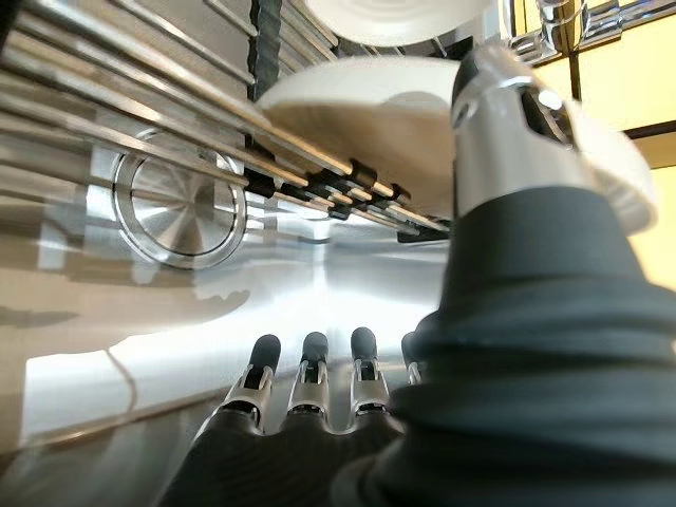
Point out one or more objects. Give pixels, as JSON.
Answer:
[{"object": "round drain", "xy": [181, 206]}]

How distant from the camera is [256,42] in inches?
7.92
